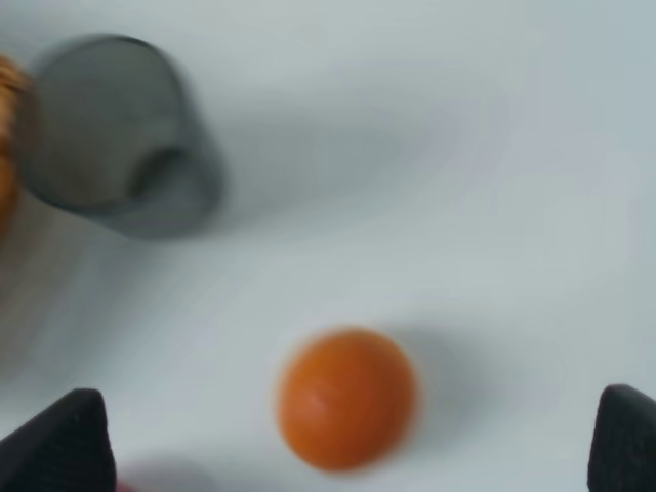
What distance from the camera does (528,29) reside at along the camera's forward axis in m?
0.353

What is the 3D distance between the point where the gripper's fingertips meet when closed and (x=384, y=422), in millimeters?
165

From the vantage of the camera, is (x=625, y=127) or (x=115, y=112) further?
(x=625, y=127)

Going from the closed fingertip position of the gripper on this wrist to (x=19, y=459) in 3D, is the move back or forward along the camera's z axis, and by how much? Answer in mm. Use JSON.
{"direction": "back", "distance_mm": 26}

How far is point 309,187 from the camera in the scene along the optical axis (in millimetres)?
342

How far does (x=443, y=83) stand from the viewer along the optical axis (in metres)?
0.350

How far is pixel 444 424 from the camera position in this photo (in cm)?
32.2

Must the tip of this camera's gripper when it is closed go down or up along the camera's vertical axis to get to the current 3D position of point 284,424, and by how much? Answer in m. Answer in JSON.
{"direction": "down", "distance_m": 0.052}

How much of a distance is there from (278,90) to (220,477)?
0.208 metres

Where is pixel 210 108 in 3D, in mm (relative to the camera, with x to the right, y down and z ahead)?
(-67, -78, 349)

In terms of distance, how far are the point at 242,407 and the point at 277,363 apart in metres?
0.028

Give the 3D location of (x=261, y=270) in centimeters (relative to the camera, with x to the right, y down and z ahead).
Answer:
(-3.7, 1.2, 33.5)

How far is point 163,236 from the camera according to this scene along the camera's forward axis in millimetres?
318

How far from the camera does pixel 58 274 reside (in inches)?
13.20

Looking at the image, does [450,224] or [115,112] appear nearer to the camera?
[115,112]

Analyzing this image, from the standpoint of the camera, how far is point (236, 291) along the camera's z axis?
33.3 centimetres

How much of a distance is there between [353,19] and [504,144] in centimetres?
11.0

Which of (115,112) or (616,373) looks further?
(616,373)

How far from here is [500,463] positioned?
1.046 feet

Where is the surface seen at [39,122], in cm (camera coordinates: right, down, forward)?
(-11.7, -5.0, 25.3)

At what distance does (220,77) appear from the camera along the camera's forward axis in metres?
0.351

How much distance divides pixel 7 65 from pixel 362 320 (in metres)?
0.209

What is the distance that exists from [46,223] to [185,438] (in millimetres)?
137

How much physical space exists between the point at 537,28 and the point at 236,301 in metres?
0.226

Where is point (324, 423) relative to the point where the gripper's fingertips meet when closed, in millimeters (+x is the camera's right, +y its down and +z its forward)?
(-5, 48, 155)
